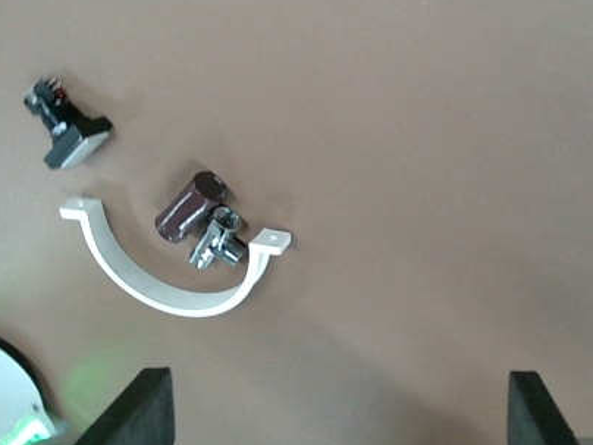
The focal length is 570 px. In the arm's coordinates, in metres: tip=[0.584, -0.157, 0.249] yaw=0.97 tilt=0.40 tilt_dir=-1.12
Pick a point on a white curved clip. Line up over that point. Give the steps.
White curved clip: pixel (173, 284)
Where the gripper would land: (436, 122)
Offset right in the image ≈ -0.233 m
Offset up in the image ≈ -0.166 m
Image right, in the arm's axes = (cos(yaw), sin(yaw)) = (cos(0.97), sin(0.97)) = (0.565, 0.825)
Image up, in the arm's axes = (-sin(yaw), cos(yaw)) = (-0.825, 0.565)
Move = offset right × image right + offset up × image up = -0.233 × (0.565, 0.825) + (-0.166) × (-0.825, 0.565) = (0.005, -0.286) m
New position = tip + move = (0.584, -0.157) + (0.005, -0.286) = (0.589, -0.443) m
Length of the move = √(0.005² + (-0.286)²) = 0.286 m
Lined up before moving (within 0.02 m)? 0.286 ≥ 0.02, so no
